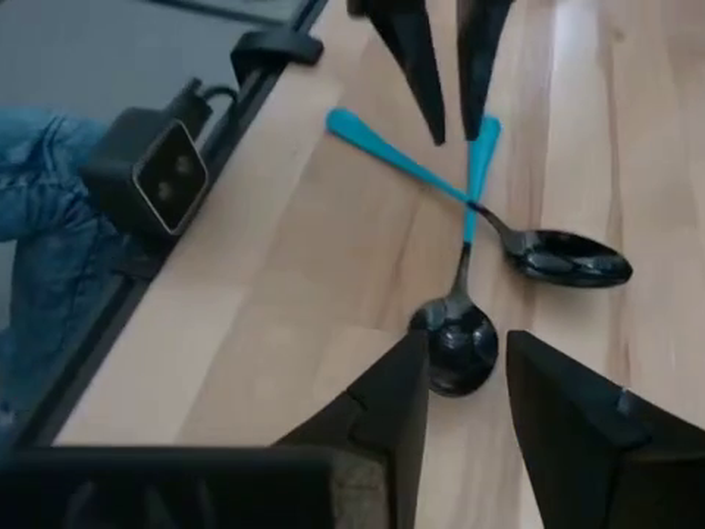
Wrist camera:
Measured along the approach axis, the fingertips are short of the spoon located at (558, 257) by 0.13 metres.
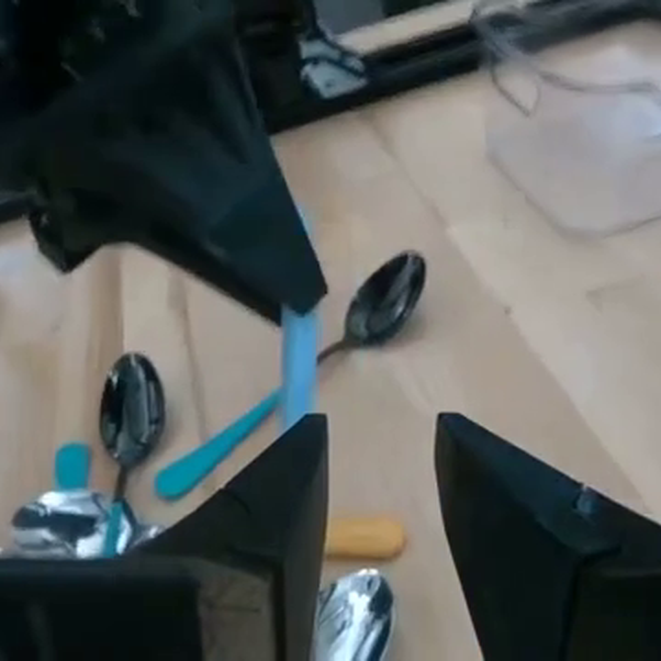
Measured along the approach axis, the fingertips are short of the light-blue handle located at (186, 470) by 0.17 metres.
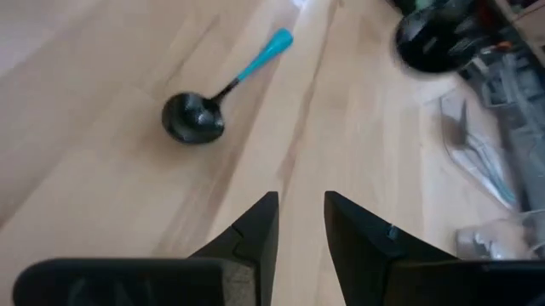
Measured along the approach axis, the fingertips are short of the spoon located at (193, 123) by 0.07 metres.
